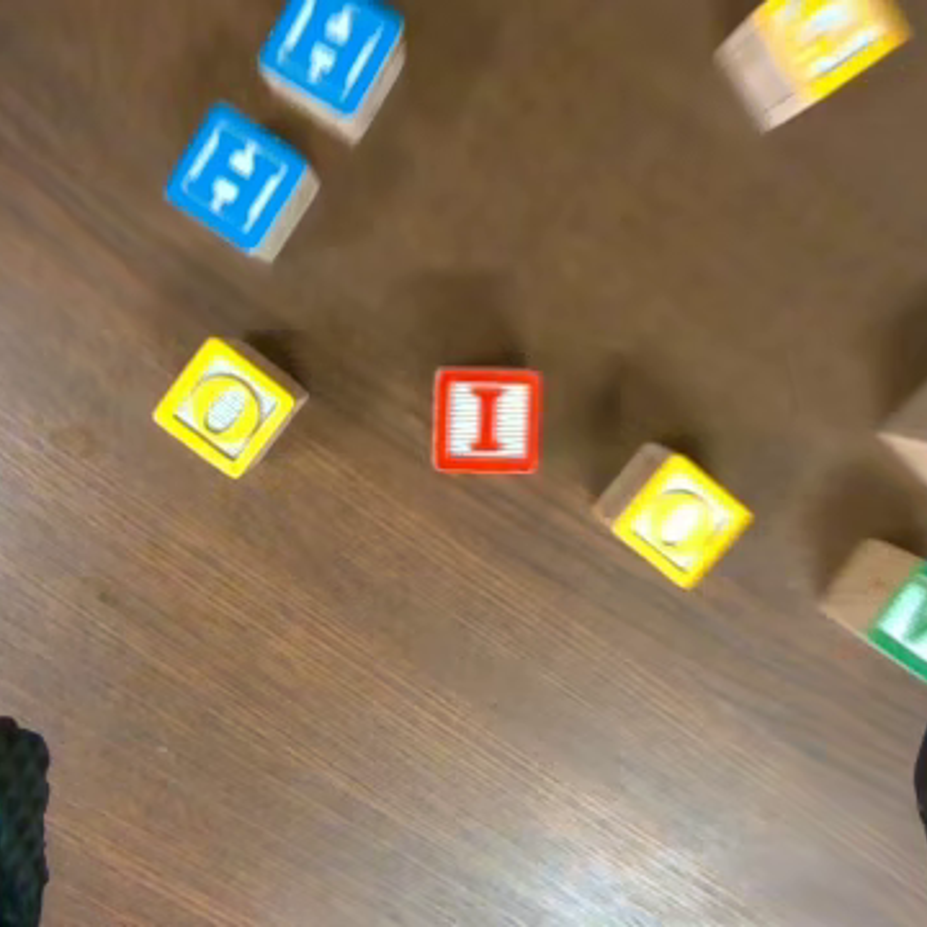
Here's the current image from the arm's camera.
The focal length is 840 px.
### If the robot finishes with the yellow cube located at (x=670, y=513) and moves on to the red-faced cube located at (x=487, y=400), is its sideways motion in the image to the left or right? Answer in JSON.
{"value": "left"}

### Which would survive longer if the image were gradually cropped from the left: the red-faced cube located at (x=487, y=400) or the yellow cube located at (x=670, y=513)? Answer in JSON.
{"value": "the yellow cube"}

